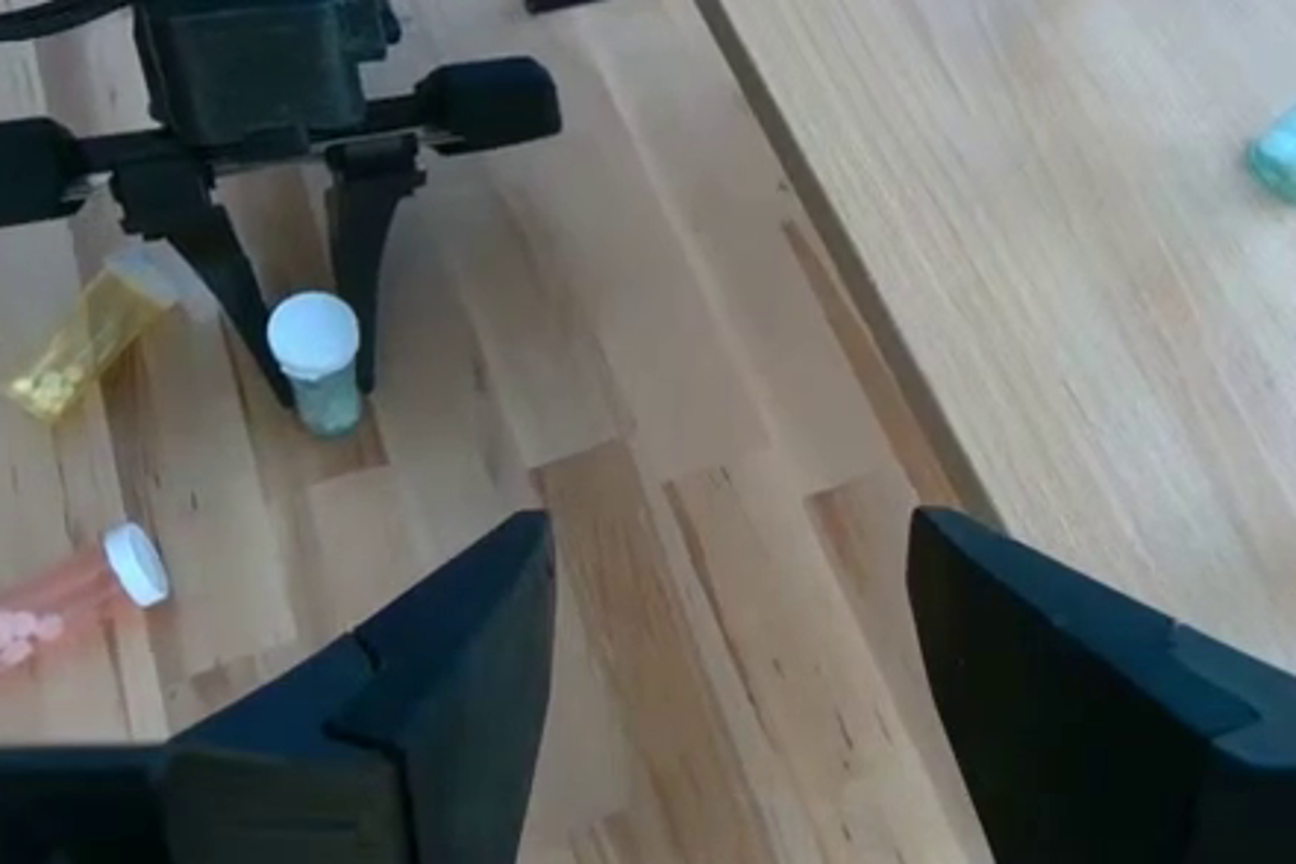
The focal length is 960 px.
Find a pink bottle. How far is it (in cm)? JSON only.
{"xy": [104, 583], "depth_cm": 30.4}
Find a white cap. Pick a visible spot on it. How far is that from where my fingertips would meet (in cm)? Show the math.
Where the fingertips would meet: at (752, 544), depth ≈ 10.9 cm
White cap: at (315, 321), depth ≈ 28.6 cm
Ahead = object depth - fingertip depth = 28.6 - 10.9 = 17.7 cm
Right of the fingertips ≈ -11.4 cm
Down from the fingertips ≈ -3.7 cm
Straight-line distance = sqrt(ahead^2 + right^2 + down^2) = sqrt(17.7^2 + (-11.4)^2 + (-3.7)^2) = 21.4 cm
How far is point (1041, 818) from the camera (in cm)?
7.8
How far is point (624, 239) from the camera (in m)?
0.385
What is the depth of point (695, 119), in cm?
41.6
